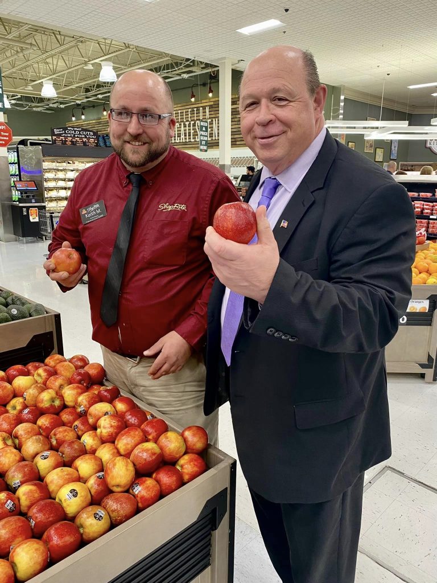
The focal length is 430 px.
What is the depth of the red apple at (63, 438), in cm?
143.3
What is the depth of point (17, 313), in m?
2.463
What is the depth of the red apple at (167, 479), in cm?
122.7
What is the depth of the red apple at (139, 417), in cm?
149.2
